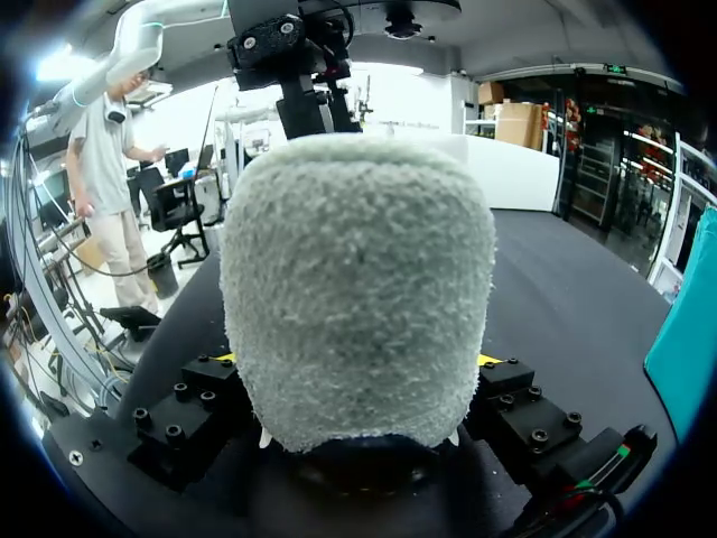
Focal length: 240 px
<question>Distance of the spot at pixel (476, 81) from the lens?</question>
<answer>It's about 346.3 cm away.</answer>
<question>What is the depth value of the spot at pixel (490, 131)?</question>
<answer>It's roughly 348.6 cm from the lens.</answer>
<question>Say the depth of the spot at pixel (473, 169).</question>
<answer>38.1 cm or so.</answer>
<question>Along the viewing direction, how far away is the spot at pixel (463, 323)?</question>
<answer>It's about 5.0 cm away.</answer>
